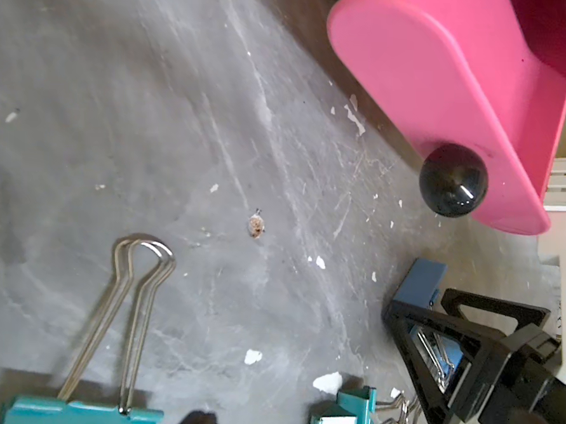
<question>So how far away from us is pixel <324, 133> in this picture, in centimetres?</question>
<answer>approximately 24.3 centimetres</answer>
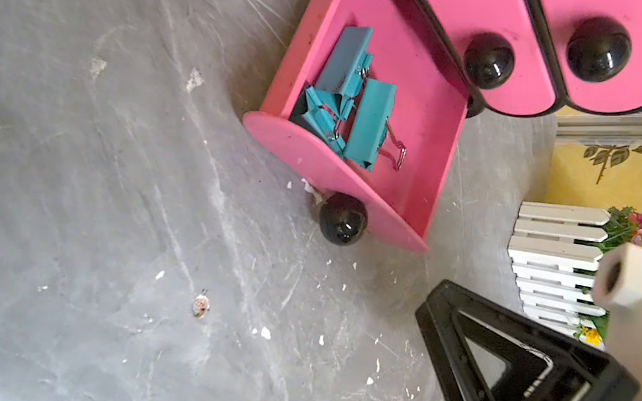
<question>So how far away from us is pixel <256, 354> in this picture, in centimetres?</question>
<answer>approximately 25.6 centimetres</answer>
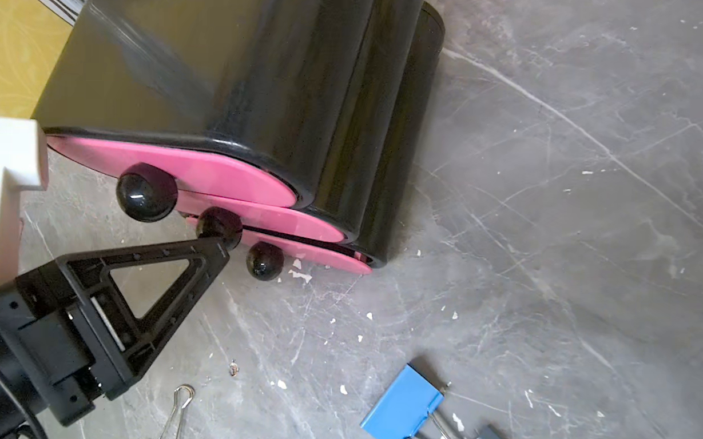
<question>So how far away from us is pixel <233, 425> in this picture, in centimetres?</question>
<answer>approximately 30.7 centimetres</answer>
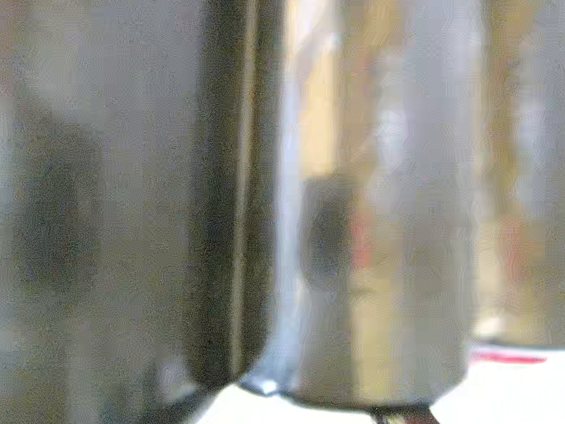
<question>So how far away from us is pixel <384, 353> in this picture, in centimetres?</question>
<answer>approximately 8.2 centimetres</answer>
